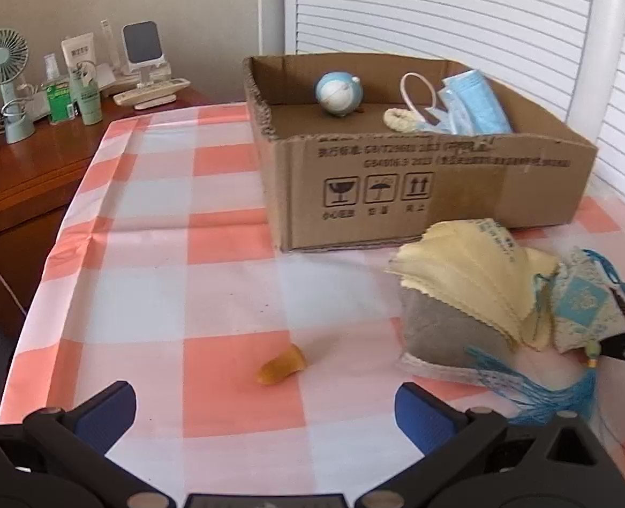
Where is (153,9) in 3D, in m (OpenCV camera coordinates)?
(-0.334, -0.561, 0.725)

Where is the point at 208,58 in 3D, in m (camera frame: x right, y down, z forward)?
(-0.243, -0.487, 0.880)

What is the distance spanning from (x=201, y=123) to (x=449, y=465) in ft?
1.329

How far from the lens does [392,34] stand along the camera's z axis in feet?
2.211

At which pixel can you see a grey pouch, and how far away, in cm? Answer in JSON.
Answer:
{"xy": [447, 333], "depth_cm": 18.4}

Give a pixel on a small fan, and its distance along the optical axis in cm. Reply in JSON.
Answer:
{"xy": [2, 60], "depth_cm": 45.5}

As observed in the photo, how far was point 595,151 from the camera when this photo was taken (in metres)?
0.239

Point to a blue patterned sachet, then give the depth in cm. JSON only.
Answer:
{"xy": [586, 306], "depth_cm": 18.7}

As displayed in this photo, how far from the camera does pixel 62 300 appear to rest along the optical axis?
199 mm

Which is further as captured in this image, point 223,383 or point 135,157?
point 135,157

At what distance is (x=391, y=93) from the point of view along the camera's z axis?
0.435 metres

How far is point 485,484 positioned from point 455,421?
0.033 m

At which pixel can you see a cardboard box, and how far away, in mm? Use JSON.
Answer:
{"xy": [431, 194], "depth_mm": 236}

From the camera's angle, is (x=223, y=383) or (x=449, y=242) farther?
(x=449, y=242)

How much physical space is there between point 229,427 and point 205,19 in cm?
93.9

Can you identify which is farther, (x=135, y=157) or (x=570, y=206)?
(x=135, y=157)

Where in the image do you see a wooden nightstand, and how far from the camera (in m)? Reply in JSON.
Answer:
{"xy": [19, 183], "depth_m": 0.418}

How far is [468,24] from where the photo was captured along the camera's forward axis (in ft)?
1.760

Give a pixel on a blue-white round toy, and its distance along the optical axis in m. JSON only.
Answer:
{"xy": [337, 92], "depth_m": 0.367}

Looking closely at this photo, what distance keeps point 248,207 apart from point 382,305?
0.122 m

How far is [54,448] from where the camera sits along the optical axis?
6.1cm

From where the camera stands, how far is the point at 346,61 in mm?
403

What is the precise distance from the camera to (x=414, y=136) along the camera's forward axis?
20.7cm
